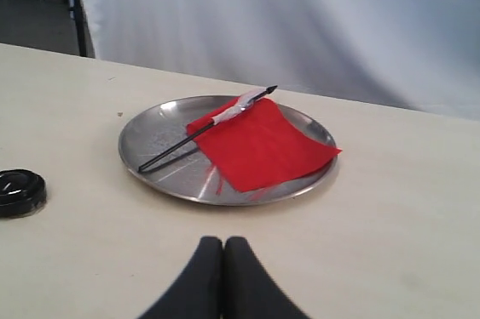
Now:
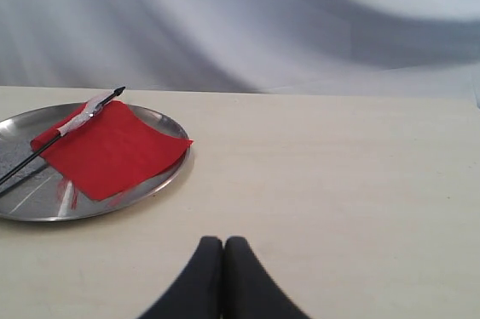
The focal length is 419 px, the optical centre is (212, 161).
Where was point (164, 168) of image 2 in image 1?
[308, 173]
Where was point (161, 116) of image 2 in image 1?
[311, 121]
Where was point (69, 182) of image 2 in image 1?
[215, 169]
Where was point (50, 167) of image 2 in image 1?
[200, 151]
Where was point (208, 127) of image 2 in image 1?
[357, 138]
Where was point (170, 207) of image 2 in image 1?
[309, 213]
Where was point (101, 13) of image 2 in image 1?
[261, 10]
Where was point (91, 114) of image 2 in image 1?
[243, 108]
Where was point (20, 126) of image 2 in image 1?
[180, 109]
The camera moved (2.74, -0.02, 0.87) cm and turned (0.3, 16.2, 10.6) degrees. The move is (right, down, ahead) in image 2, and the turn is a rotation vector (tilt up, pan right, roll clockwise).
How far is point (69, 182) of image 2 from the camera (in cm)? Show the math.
In image 1: (215, 169)
Lens distortion: small
With the camera's turn undone = (215, 169) rotated by (-0.3, -16.2, -10.6) degrees = (96, 182)
Shift in x = 96 - 69 = 27 px
Pixels from centre = 96 - 212 = -116 px
Depth = (focal length * move right - pixels from centre * move ahead) / shift = (419 * 2.74 - (-116) * 0.87) / 27 = (1148.06 - (-100.92)) / 27 = 1248.98 / 27 = 46.3 cm
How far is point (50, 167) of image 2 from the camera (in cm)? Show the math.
In image 1: (200, 151)
Lens distortion: small
With the camera's turn undone = (200, 151) rotated by (-0.3, -16.2, -10.6) degrees = (76, 167)
Shift in x = 76 - 50 = 26 px
Pixels from centre = 76 - 212 = -136 px
Depth = (focal length * move right - pixels from centre * move ahead) / shift = (419 * 2.74 - (-136) * 0.87) / 26 = (1148.06 - (-118.32)) / 26 = 1266.38 / 26 = 48.7 cm
